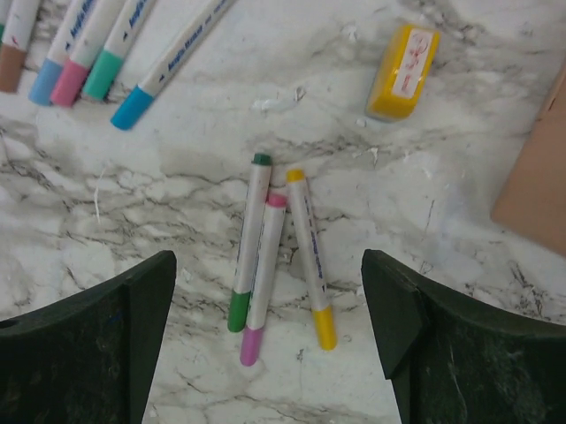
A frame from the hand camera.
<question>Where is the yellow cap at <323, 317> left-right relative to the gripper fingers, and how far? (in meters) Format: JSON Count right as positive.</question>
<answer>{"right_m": 0.032}</answer>
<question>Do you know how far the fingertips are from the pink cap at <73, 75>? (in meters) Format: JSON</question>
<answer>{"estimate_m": 0.179}</answer>
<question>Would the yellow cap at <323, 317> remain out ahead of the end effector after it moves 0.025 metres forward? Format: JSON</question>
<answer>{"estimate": false}</answer>
